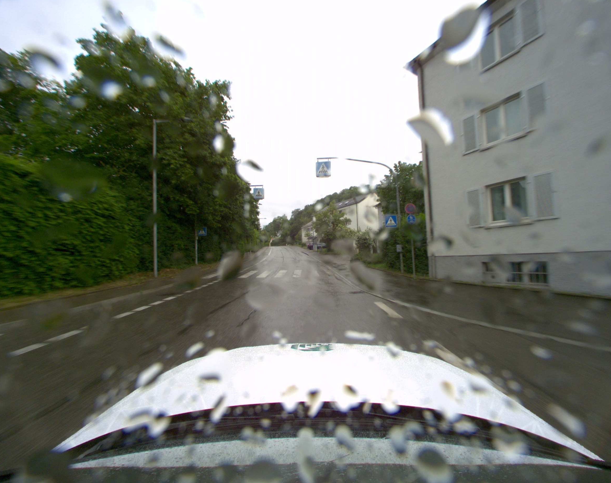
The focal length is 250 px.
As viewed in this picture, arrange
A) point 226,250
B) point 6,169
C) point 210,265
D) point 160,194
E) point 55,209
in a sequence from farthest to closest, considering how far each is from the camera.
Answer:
point 226,250, point 210,265, point 160,194, point 55,209, point 6,169

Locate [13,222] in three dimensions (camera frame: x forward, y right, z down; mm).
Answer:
(7061, -7987, -514)

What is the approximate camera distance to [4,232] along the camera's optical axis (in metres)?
6.82

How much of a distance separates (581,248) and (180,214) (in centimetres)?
1845

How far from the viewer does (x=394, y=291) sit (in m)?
8.33

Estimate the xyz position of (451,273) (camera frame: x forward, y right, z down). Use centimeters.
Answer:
(995, 577, 124)

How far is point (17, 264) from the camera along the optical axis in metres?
7.11

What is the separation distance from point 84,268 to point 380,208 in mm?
46842

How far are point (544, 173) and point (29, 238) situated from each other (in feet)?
49.6

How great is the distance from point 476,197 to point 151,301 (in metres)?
11.4

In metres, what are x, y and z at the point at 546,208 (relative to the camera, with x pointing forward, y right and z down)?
(7.53, 7.22, -0.97)

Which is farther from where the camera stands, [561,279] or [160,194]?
[160,194]

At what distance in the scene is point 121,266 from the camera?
34.0 ft

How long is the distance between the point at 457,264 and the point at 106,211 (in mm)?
13598

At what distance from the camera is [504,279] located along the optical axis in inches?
337

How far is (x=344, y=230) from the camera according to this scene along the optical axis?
153 ft

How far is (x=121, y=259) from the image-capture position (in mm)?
10300

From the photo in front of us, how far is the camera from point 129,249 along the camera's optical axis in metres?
11.1

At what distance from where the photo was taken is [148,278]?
12.1 m

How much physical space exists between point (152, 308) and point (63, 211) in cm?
487

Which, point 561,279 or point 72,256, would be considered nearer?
point 561,279

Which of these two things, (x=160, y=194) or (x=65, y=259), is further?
(x=160, y=194)

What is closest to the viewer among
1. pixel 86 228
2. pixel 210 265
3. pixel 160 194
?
pixel 86 228
